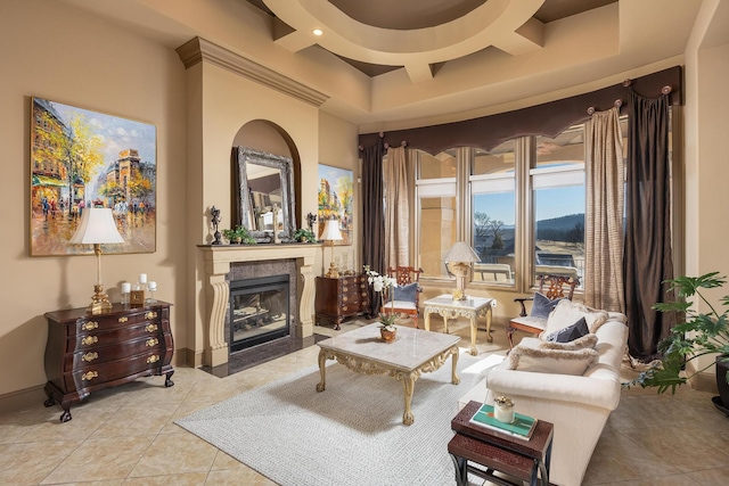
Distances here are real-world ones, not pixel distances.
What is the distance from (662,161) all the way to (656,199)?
16.8 inches

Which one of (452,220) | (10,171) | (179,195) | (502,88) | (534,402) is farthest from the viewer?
(452,220)

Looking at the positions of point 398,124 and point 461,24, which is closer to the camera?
point 461,24

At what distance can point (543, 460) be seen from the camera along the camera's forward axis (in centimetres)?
177

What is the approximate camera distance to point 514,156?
18.0ft

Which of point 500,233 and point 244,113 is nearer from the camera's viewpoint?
point 244,113

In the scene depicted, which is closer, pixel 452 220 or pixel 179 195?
pixel 179 195

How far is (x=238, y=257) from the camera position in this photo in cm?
415

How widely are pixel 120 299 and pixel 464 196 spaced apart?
4842mm

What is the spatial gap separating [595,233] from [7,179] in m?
5.96

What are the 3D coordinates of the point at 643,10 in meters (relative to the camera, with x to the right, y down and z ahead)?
(2.42, -2.02, 3.14)

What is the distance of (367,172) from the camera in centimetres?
644

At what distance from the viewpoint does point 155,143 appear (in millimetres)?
3795

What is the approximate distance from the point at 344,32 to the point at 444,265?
3.85m

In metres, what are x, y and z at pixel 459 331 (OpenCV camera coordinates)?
(1.41, 1.31, 5.34)

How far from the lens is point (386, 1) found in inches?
159

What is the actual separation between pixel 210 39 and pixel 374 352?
3.54 metres

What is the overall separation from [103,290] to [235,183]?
5.67ft

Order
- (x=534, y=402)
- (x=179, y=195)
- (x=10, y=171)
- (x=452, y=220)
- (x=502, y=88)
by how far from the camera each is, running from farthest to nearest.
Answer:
1. (x=452, y=220)
2. (x=502, y=88)
3. (x=179, y=195)
4. (x=10, y=171)
5. (x=534, y=402)

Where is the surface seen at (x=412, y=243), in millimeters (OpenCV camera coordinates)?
(852, 0, 6355)

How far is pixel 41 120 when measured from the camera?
3.06 meters

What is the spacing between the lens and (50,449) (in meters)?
2.45

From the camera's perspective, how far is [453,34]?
4152mm
